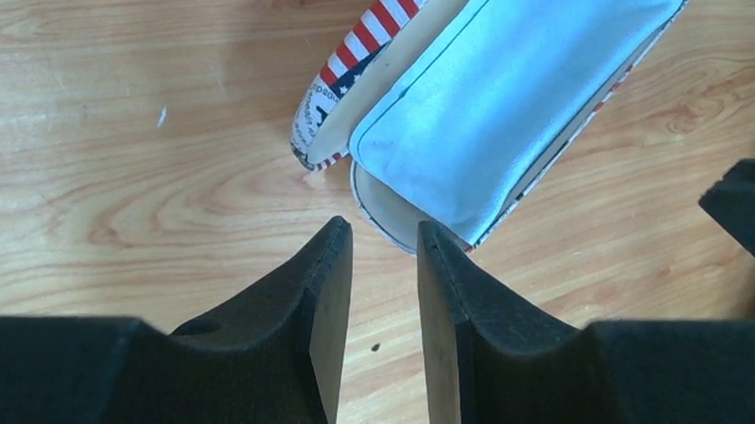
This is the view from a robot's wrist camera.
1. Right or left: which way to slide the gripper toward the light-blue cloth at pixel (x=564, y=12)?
right
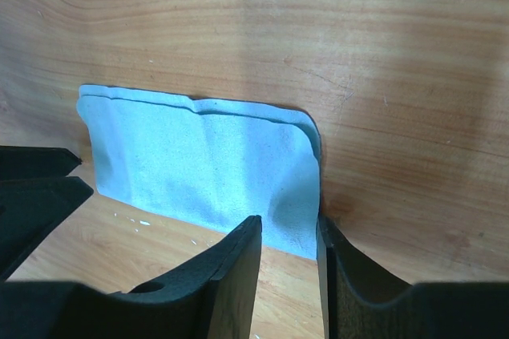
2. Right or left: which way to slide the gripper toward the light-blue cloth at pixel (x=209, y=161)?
left
